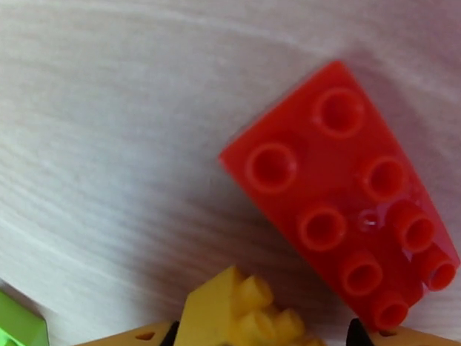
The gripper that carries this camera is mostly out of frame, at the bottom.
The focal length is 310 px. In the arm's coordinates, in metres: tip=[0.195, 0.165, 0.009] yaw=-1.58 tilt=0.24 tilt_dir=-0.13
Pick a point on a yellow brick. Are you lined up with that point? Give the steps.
Yellow brick: at (241, 330)
Spot straight below the gripper: (267, 327)
Gap right in the image ~ -0.007 m
Gap up in the image ~ 0.021 m
Image right, in the arm's axes = (cos(yaw), sin(yaw)) = (cos(-1.58), sin(-1.58)) = (-0.009, -1.000)
Image up, in the arm's axes = (-sin(yaw), cos(yaw)) = (1.000, -0.009)
Move = gap right * image right + gap up * image up = -0.007 * (-0.009, -1.000) + 0.021 * (1.000, -0.009) = (0.021, 0.007) m
Target = tip + move = (0.195, 0.165) + (0.021, 0.007) = (0.216, 0.172) m
Distance to move = sqrt(0.021**2 + 0.007**2) = 0.022 m
Lined up (within 0.02 m)? 0.022 >= 0.02, so no
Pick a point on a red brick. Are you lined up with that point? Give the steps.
Red brick: at (341, 192)
Spot straight below the gripper: (267, 327)
Gap right in the image ~ 0.015 m
Gap up in the image ~ 0.051 m
Image right, in the arm's axes = (cos(yaw), sin(yaw)) = (cos(-1.58), sin(-1.58)) = (-0.009, -1.000)
Image up, in the arm's axes = (-sin(yaw), cos(yaw)) = (1.000, -0.009)
Move = gap right * image right + gap up * image up = 0.015 * (-0.009, -1.000) + 0.051 * (1.000, -0.009) = (0.051, -0.015) m
Target = tip + move = (0.195, 0.165) + (0.051, -0.015) = (0.246, 0.150) m
Distance to move = sqrt(0.051**2 + (-0.015)**2) = 0.053 m
Lined up (within 0.02 m)? 0.053 >= 0.02, so no
